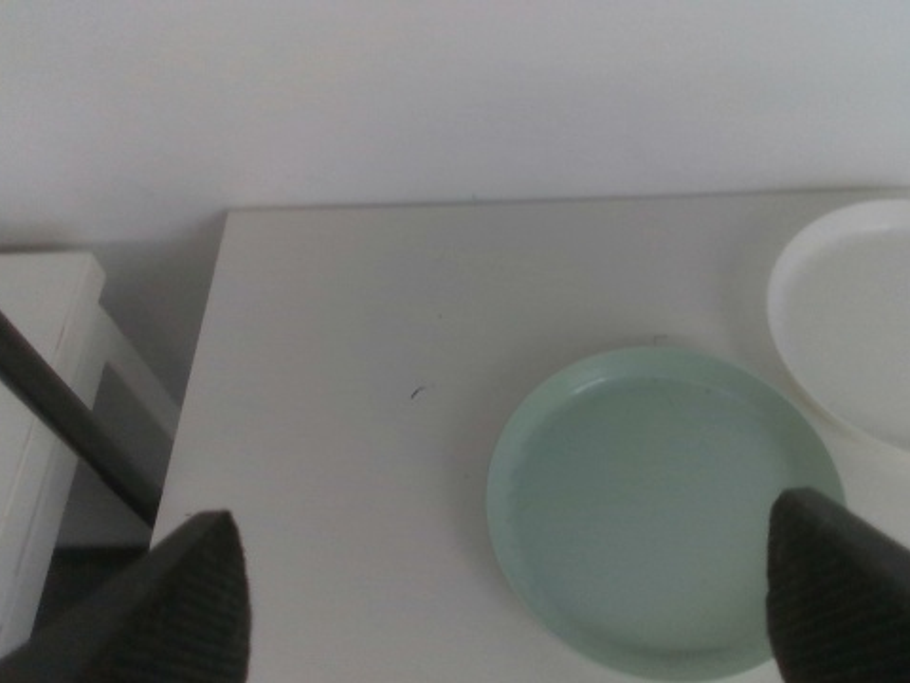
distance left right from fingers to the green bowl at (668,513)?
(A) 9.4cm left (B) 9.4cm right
B
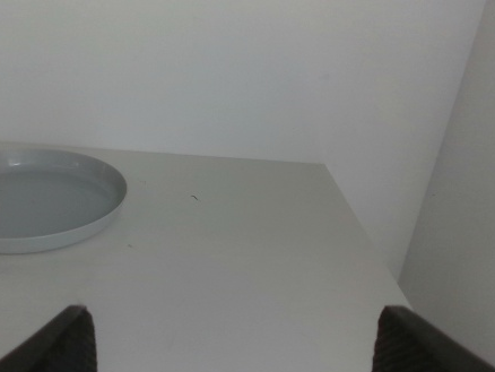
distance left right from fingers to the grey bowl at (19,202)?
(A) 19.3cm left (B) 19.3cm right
A
